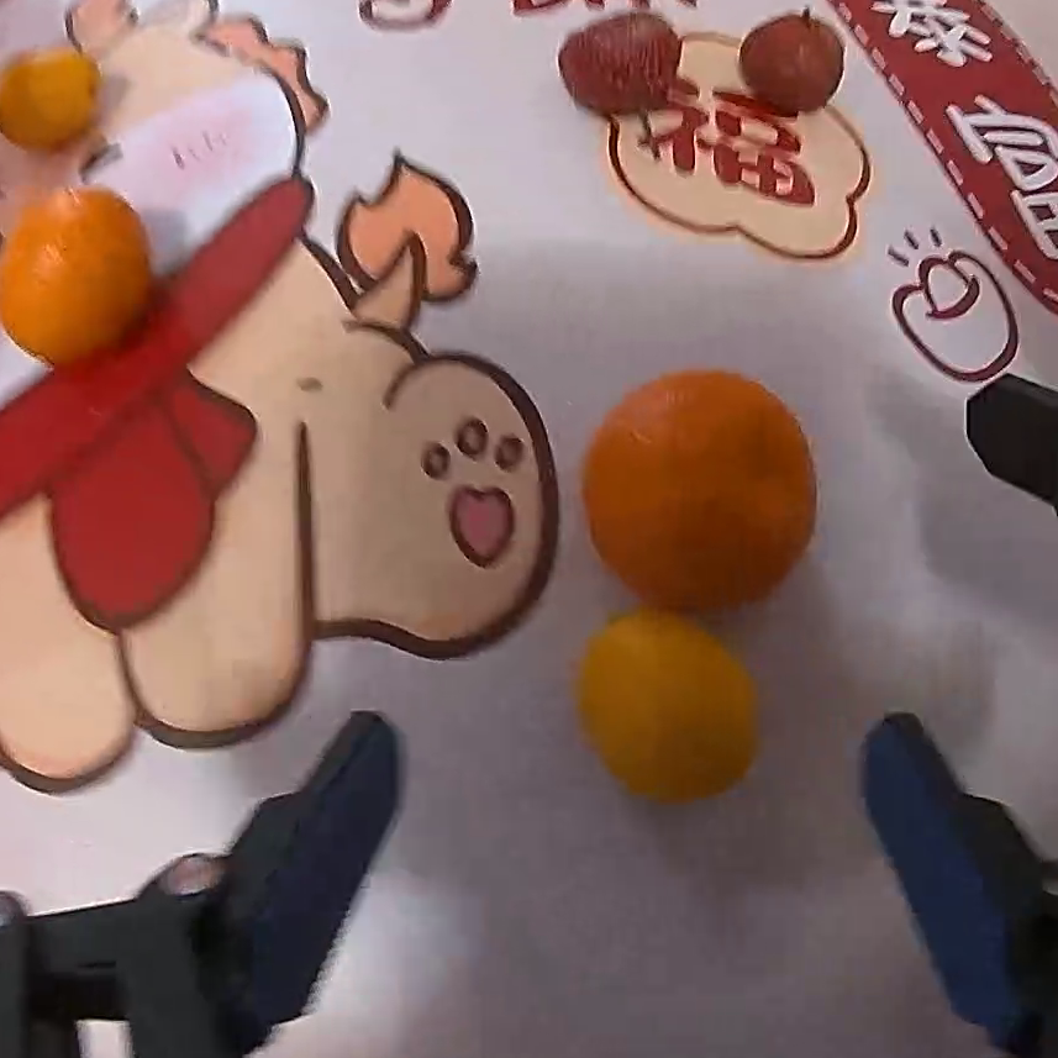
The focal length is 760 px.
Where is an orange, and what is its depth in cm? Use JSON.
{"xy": [699, 468], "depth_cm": 12.7}
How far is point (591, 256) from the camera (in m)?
0.17
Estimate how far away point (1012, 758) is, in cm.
16.2
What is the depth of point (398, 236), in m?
0.17
